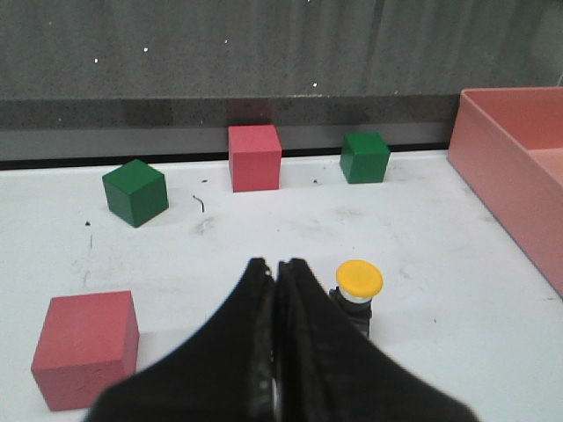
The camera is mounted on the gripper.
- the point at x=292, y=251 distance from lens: 47.1 cm
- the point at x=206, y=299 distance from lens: 41.4 cm
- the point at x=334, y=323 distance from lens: 8.5 cm
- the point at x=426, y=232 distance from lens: 50.5 cm
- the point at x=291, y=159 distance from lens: 60.9 cm
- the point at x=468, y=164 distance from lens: 57.0 cm
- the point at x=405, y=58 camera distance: 67.8 cm
